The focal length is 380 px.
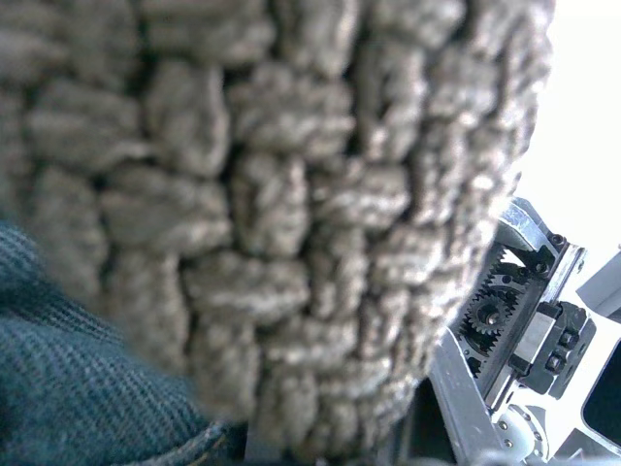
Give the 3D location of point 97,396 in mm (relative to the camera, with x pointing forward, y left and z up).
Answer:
(73, 41, -31)

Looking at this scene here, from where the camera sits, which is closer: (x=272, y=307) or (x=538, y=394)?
(x=272, y=307)

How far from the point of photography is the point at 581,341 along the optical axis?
5.33 inches

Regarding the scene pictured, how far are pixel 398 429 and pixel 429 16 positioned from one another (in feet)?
0.202

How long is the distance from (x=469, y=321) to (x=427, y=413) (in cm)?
10.1

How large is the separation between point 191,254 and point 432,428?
0.048m

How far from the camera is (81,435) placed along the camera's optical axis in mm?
70

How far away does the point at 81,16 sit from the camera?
41mm

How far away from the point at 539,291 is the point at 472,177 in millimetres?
113

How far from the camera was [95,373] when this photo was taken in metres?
0.074

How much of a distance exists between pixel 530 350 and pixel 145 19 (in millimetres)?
151

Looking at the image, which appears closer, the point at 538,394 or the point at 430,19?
the point at 430,19

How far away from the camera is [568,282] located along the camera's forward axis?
14.2 centimetres

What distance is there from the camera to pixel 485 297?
0.154m

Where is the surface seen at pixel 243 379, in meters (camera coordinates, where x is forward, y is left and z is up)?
(0.054, 0.009, -0.020)

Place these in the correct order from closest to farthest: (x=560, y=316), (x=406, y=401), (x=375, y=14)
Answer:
(x=375, y=14) → (x=406, y=401) → (x=560, y=316)

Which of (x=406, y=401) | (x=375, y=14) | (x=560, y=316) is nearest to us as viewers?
(x=375, y=14)

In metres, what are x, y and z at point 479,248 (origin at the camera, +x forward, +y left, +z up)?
(0.061, -0.027, -0.002)

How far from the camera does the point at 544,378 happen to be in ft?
0.444

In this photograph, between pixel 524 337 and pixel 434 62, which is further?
pixel 524 337

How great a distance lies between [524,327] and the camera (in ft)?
0.463

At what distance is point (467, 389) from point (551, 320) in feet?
0.299

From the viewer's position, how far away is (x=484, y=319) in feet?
0.496
